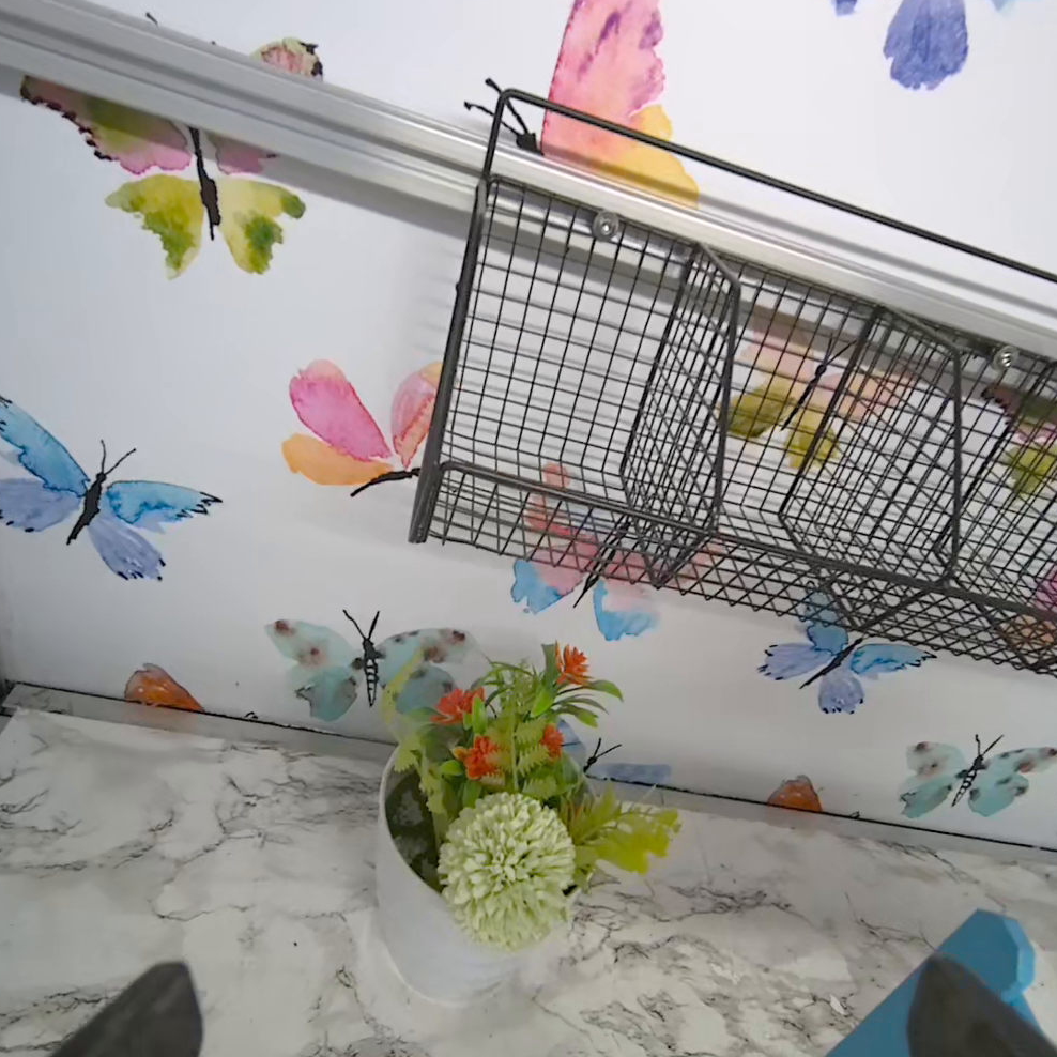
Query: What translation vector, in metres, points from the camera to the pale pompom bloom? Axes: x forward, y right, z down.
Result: (0.329, -0.016, 0.118)
